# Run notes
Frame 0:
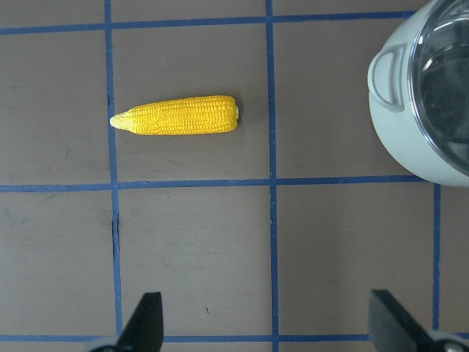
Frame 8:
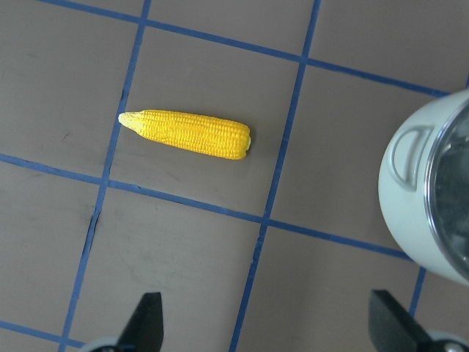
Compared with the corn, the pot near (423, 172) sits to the right in the photo.
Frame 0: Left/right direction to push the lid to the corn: left.
